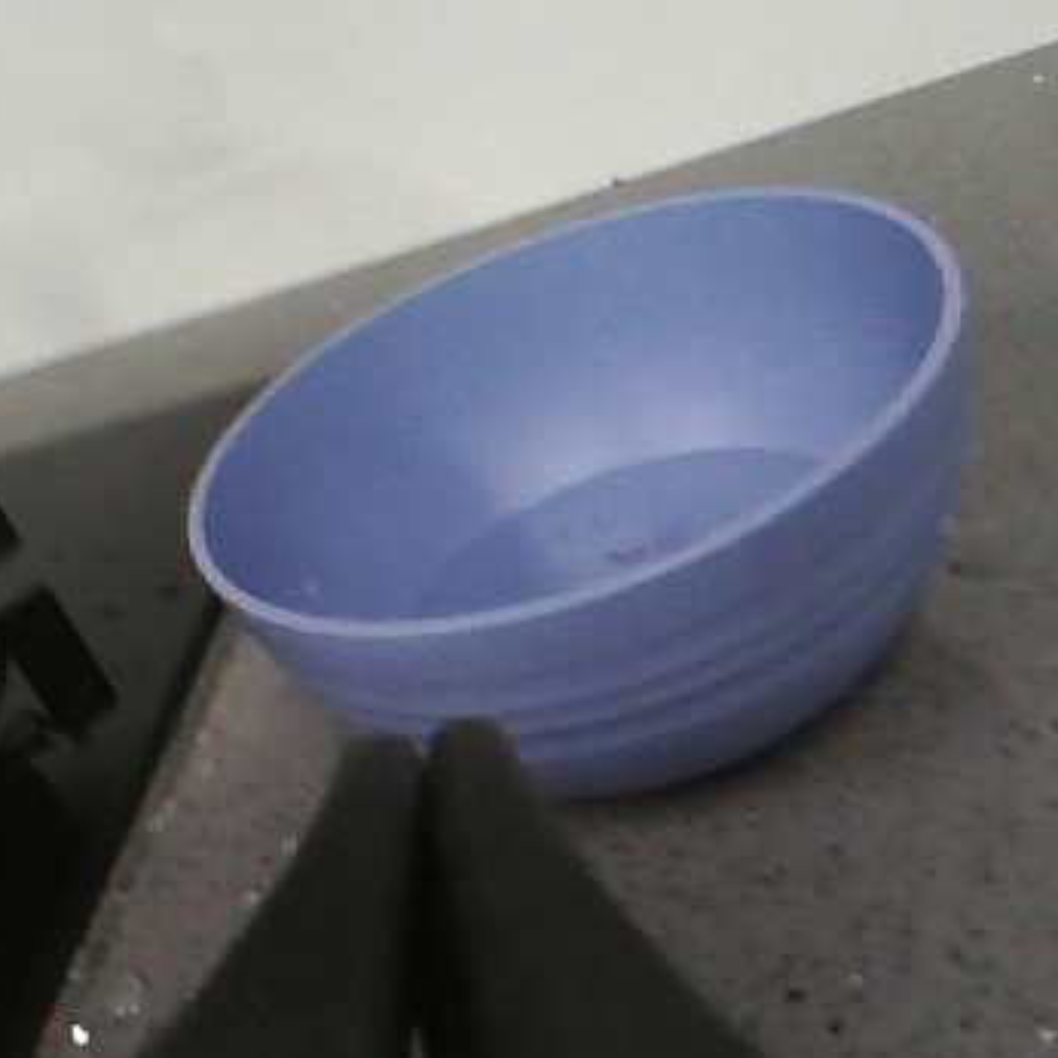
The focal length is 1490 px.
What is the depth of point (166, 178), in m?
0.608
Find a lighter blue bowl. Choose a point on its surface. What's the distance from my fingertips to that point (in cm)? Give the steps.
Where the fingertips would meet: pixel (442, 839), depth ~ 11.7 cm
Lighter blue bowl: pixel (610, 496), depth ~ 34.7 cm
Forward = object depth - fingertip depth = 34.7 - 11.7 = 23.0 cm
Right of the fingertips ~ 4.0 cm
Down from the fingertips ~ -1.7 cm
Straight-line distance = sqrt(forward**2 + right**2 + down**2) = sqrt(23.0**2 + 4.0**2 + (-1.7)**2) = 23.4 cm
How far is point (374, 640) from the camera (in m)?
0.230
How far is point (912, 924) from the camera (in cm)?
23.8
